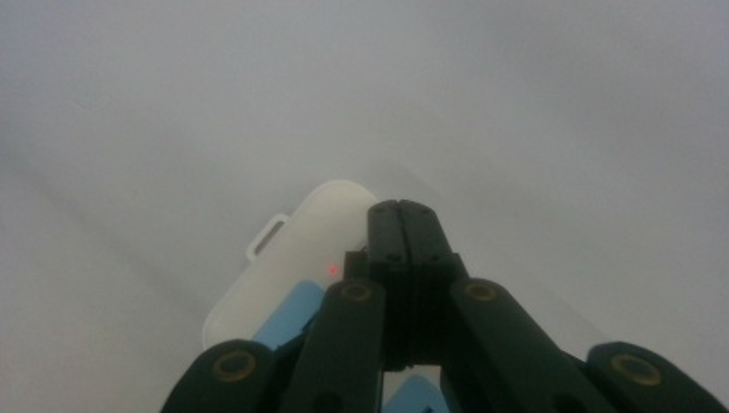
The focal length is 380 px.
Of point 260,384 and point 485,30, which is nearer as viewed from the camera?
point 260,384

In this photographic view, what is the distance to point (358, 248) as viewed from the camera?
0.365 feet

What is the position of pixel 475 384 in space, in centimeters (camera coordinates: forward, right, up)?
(6.0, 1.8, -2.9)

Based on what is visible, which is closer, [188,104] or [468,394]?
[468,394]

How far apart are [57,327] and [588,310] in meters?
0.203

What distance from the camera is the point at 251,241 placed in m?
0.143

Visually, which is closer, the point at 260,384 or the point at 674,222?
the point at 260,384

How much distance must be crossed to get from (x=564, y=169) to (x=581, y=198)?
0.013 metres

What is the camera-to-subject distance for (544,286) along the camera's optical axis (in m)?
0.140

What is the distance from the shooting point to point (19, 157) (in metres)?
0.147

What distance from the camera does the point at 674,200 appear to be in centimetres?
13.9

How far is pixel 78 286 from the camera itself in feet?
0.473

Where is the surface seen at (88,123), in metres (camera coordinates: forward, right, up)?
(0.147, -0.109, 0.033)

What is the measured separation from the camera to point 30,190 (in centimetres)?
14.6

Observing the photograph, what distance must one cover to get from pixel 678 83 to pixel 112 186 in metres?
0.221

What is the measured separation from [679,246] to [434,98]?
0.352 feet

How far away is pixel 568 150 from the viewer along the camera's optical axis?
14.1cm

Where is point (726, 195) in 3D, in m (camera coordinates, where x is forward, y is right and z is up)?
(0.139, 0.135, 0.004)

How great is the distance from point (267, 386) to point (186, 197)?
4.38 inches

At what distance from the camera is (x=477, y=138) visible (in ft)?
0.468

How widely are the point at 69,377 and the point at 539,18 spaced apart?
8.98 inches
